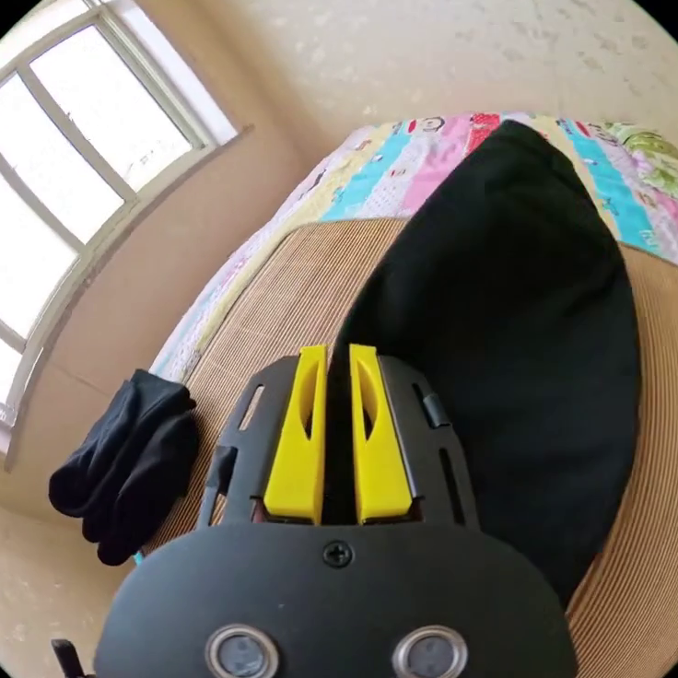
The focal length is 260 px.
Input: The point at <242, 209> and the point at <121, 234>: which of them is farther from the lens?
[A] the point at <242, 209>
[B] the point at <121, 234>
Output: A
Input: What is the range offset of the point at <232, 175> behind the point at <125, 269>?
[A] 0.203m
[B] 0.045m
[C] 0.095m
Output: A
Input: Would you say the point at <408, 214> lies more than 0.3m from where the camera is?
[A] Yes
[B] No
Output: A
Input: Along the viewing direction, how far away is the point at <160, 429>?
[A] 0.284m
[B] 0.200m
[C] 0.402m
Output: A
